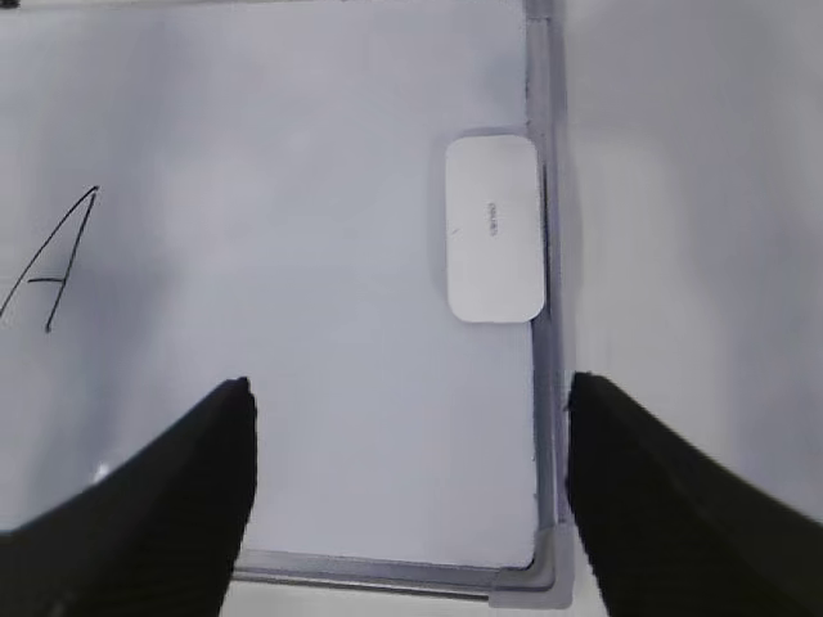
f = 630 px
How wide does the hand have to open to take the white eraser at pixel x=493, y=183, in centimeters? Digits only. 6.0
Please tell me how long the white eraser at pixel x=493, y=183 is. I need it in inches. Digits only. 5.1
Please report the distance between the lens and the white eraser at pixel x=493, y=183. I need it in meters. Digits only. 0.418
